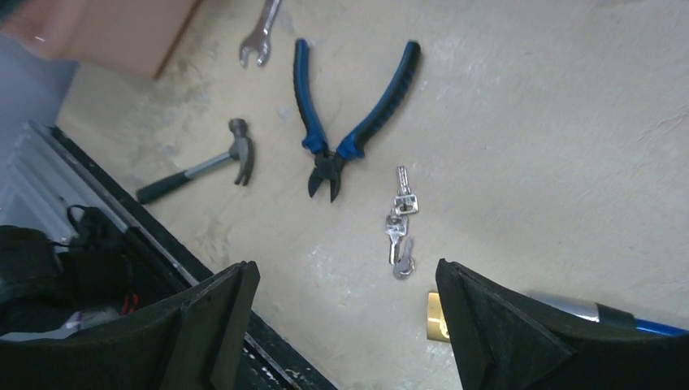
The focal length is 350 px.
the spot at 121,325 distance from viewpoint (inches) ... 2.9
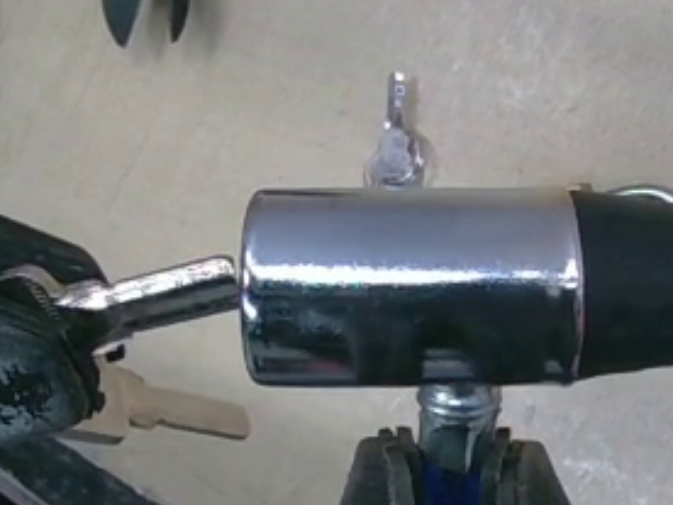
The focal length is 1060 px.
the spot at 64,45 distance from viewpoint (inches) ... 14.1
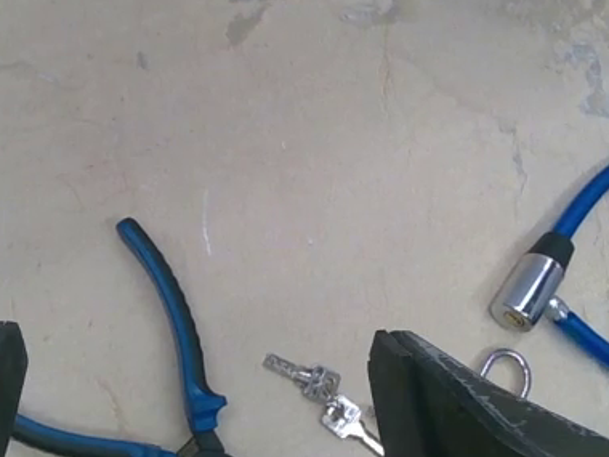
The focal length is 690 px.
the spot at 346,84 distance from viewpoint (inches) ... 16.4
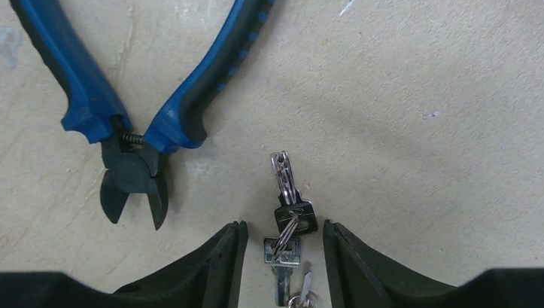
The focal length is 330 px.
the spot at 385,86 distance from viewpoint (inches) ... 5.3
